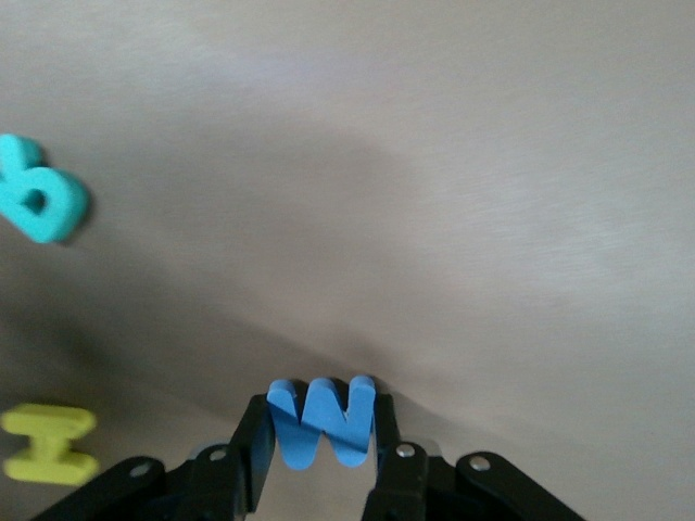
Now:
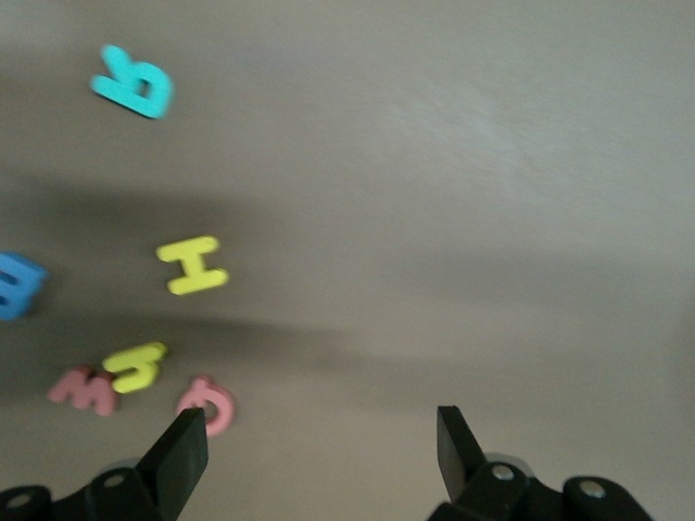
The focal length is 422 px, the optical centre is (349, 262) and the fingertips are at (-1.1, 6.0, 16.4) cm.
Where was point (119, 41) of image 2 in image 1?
[23, 129]
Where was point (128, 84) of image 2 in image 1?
[16, 191]
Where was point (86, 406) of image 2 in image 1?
out of view
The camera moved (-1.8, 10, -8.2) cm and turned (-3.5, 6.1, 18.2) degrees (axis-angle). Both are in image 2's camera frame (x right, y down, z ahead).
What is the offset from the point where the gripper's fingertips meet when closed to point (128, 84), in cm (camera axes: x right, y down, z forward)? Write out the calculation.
In image 1: (16, 191)
Lens distortion: small
Corrected for the turn = (16, 191) rotated by (3.5, -6.1, -18.2) degrees = (-76, 283)
Shift in x = -76 - 128 = -204 px
Pixels from centre = -76 - 349 = -425 px
Depth = (focal length · move right - pixels from centre · move ahead) / shift = (422 · (-1.8) - (-425) · (-8.2)) / (-204) = (-759.6 - 3485) / (-204) = -4244.6 / (-204) = 20.8 cm
Right of the camera ≈ -11.1 cm
Down from the camera ≈ -8.9 cm
From the fingertips = (right, down, depth) - fingertips = (-11.1, -8.9, 20.8) - (-1.1, 6.0, 16.4) = (-10.0, -14.9, 4.4) cm
Would the fingertips close on that exact spot? no
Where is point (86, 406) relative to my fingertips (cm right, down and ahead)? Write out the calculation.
In image 1: out of view, so can't triangulate
Depth ≈ 24.9 cm
Right of the camera ≈ -15.8 cm
Down from the camera ≈ 8.6 cm
From the fingertips = (right, down, depth) - fingertips = (-15.8, 8.6, 24.9) - (-1.1, 6.0, 16.4) = (-14.7, 2.6, 8.5) cm
Would the fingertips close on that exact spot? no
